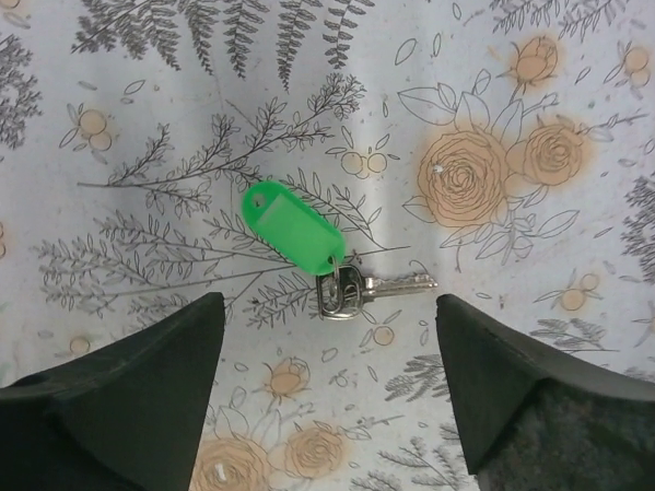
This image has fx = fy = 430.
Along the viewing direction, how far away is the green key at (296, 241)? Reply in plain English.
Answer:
The green key at (296, 241) is at a depth of 17.7 cm.
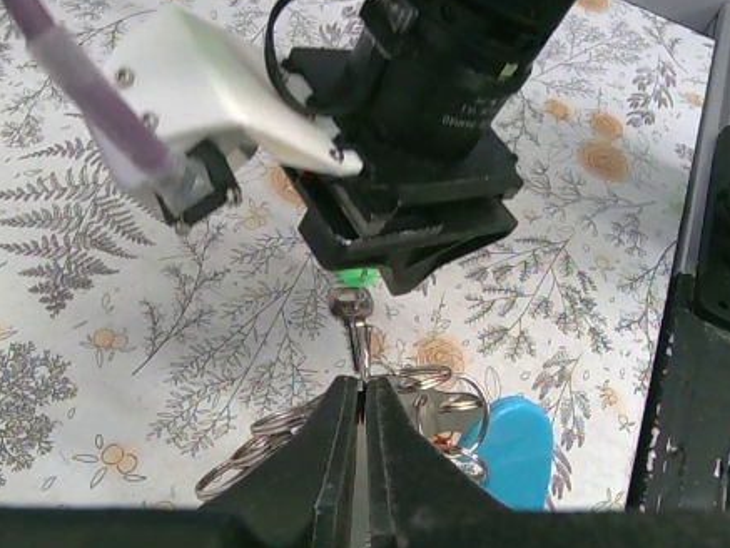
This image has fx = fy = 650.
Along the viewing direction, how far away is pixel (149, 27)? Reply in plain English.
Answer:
Pixel (149, 27) is at a depth of 19.2 cm.
